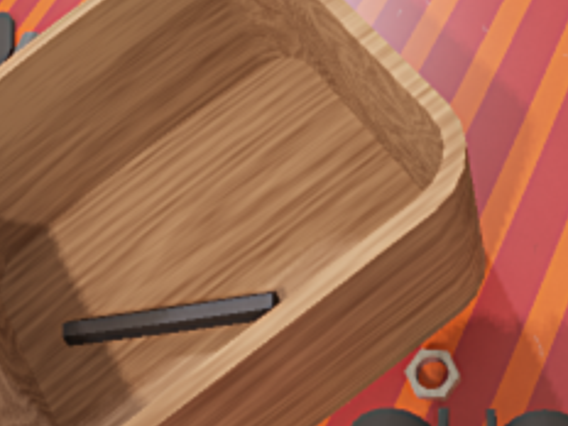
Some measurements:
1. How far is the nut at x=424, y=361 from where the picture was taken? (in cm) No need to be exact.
15
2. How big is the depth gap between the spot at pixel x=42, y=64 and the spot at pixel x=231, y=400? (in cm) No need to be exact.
4
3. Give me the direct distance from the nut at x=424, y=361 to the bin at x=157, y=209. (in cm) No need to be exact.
8
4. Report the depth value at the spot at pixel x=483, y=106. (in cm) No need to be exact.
17
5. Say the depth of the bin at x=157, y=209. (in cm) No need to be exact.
19
